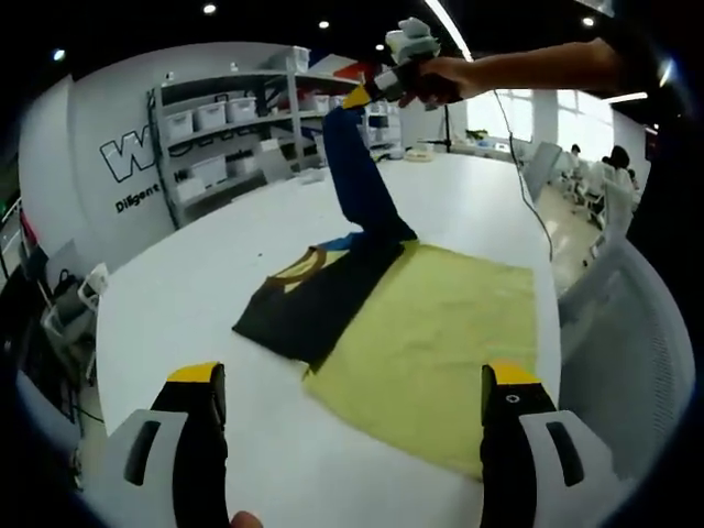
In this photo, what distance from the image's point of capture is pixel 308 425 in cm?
19.2

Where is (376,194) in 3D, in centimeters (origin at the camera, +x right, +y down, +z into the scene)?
(3.4, -11.8, 38.4)

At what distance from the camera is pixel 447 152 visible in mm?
2023

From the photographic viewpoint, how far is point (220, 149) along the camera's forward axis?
2.13 m

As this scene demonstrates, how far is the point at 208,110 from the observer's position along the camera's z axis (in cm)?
143.1

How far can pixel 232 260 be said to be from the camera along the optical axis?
1.608 ft

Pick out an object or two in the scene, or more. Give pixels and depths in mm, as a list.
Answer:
- mustard-yellow ribbed collar (295, 270): 424 mm
- garment (318, 303): 343 mm

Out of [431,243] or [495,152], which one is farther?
[495,152]

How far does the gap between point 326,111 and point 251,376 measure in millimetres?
3198

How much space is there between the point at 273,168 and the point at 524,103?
550.5 cm

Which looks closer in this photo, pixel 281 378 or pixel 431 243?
pixel 281 378

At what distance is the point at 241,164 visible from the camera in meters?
2.06

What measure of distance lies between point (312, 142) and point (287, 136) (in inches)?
16.01

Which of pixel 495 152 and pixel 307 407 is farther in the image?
pixel 495 152

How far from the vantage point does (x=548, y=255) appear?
1.301ft

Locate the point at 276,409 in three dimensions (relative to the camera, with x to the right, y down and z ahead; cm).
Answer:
(-8.7, 15.8, 20.6)

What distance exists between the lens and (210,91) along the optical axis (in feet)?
5.40

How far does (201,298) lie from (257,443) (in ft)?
1.01
